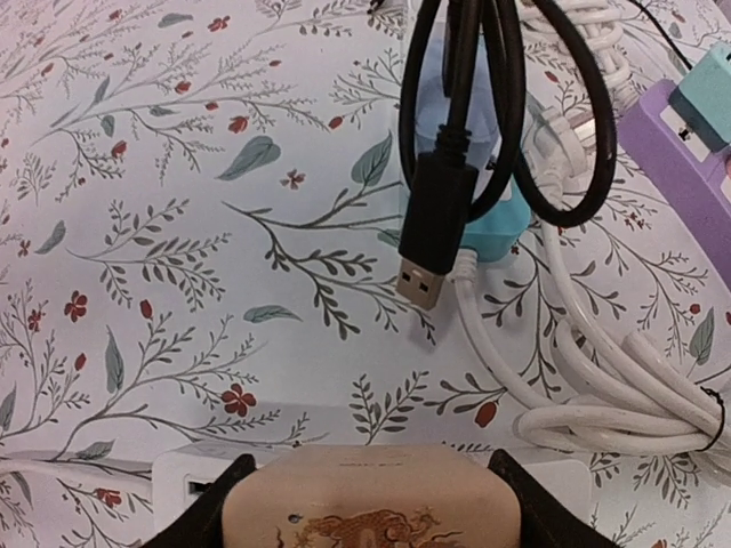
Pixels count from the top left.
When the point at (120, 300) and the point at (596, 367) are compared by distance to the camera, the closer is the point at (596, 367).
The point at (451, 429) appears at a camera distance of 144 millimeters.
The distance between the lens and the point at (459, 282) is 150 millimeters.
